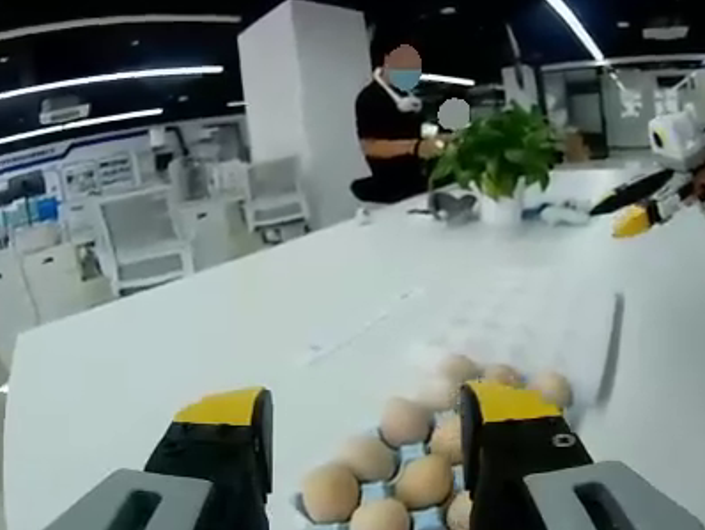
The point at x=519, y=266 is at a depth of 683 mm.
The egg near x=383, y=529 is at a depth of 198 mm.
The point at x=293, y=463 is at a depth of 322 mm.
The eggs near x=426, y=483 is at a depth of 225 mm.
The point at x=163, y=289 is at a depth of 853 mm.
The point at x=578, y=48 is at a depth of 4423 mm.
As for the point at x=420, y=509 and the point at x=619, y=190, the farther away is the point at x=619, y=190.
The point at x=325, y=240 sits 1104 mm from the camera.
